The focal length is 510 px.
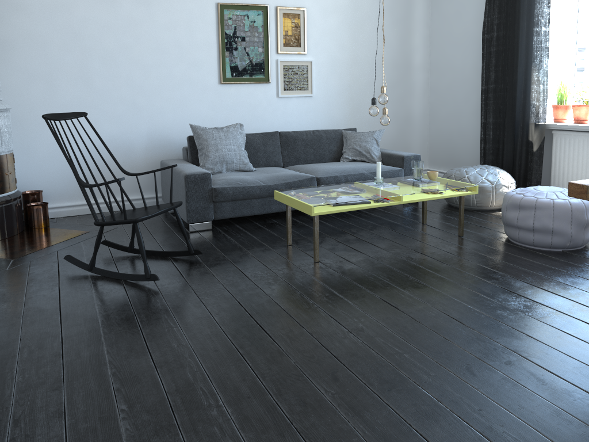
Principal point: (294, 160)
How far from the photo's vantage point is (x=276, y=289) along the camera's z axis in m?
2.88

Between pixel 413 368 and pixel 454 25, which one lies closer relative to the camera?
pixel 413 368

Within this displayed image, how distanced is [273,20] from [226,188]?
217 cm

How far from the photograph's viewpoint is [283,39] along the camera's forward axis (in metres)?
5.49

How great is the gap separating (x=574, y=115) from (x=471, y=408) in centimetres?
392

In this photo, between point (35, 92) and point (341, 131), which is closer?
point (35, 92)

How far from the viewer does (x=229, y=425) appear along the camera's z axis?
67.1 inches

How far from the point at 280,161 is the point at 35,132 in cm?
229

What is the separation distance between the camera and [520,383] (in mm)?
1921

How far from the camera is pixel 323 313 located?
2.56 meters

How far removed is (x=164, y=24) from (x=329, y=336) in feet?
12.1

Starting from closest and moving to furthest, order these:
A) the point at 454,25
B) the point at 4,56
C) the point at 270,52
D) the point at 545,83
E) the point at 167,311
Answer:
the point at 167,311 → the point at 4,56 → the point at 545,83 → the point at 270,52 → the point at 454,25

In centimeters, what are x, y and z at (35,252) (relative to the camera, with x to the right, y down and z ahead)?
(-187, 66, 366)

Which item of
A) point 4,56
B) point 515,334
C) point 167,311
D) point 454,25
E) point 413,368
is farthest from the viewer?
point 454,25

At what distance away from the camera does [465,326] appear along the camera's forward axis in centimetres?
239

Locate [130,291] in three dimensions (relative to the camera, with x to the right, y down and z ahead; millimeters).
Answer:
(-934, 746, 2890)

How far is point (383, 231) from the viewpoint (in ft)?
13.3

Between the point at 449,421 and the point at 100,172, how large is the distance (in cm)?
265

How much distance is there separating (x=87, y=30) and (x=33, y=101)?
2.63 ft

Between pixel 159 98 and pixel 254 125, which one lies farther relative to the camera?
pixel 254 125

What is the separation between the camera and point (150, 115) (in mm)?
4980

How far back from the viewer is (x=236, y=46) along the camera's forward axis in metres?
5.28

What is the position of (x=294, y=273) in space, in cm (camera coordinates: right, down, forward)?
(0, 70, 314)
